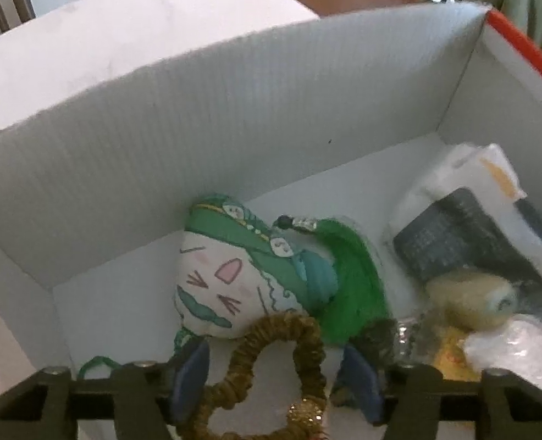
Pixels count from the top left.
Between the grey cardboard box at (x=233, y=107) and the green tassel at (x=354, y=271), the one more in the foreground is the grey cardboard box.
Between the brown scrunchie at (x=277, y=327) and the point at (x=157, y=196), the one more in the foreground is the brown scrunchie at (x=277, y=327).
Between the point at (x=195, y=195) and the green-and-white cat-face pouch at (x=227, y=271), the one more in the foreground is the green-and-white cat-face pouch at (x=227, y=271).
Between the point at (x=225, y=424) and the point at (x=102, y=5), the one more in the foreground is the point at (x=225, y=424).
